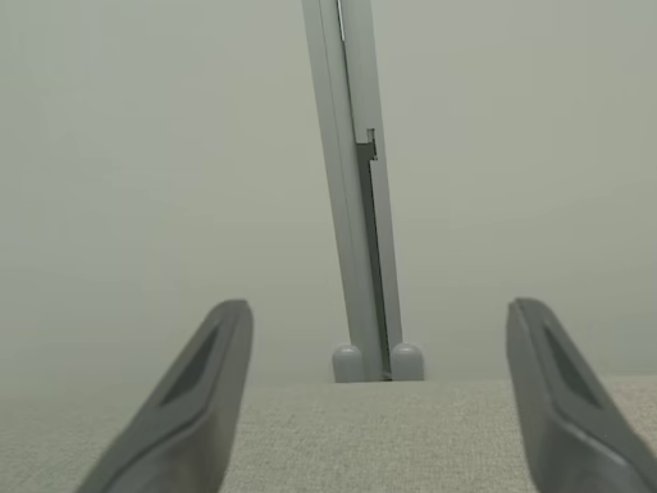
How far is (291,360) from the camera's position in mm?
794

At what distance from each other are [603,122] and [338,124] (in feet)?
0.91

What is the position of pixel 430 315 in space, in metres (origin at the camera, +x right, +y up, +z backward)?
(0.120, -0.081, -0.738)

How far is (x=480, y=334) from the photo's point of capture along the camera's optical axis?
733mm

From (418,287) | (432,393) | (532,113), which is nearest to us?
(432,393)

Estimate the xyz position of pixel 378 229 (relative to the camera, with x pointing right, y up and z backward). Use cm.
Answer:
(5.7, 1.9, -72.4)

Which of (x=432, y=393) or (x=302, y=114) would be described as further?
(x=302, y=114)

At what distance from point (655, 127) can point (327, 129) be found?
34.3 centimetres

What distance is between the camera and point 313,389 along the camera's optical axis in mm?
457

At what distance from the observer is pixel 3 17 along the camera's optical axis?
2.390 feet

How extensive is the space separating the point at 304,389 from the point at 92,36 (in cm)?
48.8

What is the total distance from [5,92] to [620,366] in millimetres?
778

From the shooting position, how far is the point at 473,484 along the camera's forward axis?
31.4cm

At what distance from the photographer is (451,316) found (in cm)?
73.3

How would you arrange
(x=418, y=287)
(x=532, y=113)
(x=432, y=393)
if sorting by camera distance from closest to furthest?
(x=432, y=393) < (x=532, y=113) < (x=418, y=287)

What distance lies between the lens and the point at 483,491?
0.31m

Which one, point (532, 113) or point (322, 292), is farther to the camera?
point (322, 292)

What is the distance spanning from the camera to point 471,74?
651 mm

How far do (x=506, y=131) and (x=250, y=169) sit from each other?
0.29 meters

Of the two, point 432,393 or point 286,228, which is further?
point 286,228

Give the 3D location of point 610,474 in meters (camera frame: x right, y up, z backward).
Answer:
(0.034, -0.027, -0.073)

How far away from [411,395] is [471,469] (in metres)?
0.10

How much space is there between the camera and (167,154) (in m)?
0.74
